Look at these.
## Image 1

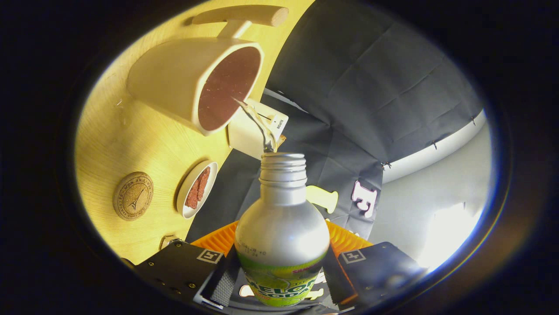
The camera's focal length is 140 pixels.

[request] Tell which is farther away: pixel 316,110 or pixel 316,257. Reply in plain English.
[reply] Pixel 316,110 is the farther one.
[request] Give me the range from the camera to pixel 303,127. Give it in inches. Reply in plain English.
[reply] That's 34.3 inches.
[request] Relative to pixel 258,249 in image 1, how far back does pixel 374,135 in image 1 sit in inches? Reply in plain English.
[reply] I'd say 31.9 inches.
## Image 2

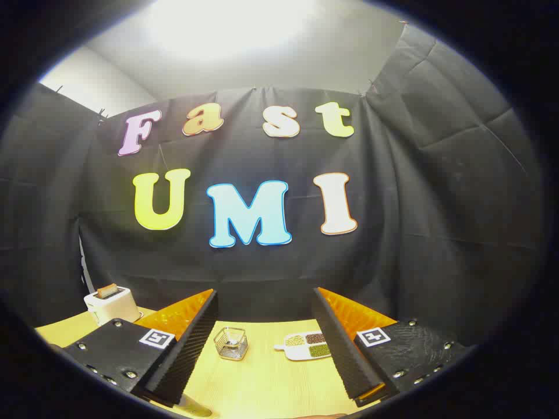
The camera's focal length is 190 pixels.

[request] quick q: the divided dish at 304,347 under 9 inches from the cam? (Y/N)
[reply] N.
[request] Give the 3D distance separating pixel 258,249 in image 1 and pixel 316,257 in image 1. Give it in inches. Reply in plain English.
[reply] My estimate is 1.4 inches.
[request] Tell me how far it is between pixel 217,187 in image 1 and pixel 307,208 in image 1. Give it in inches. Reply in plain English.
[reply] My estimate is 23.9 inches.
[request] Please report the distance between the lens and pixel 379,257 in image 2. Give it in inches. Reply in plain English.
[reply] Pixel 379,257 in image 2 sits about 30.5 inches away.
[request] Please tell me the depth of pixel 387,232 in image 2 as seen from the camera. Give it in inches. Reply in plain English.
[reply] The depth is 30.4 inches.
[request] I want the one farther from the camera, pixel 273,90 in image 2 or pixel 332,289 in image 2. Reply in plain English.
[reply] Pixel 273,90 in image 2 is further.
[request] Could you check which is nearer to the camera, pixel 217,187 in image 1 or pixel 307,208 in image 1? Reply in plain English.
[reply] Pixel 307,208 in image 1 is nearer the lens.
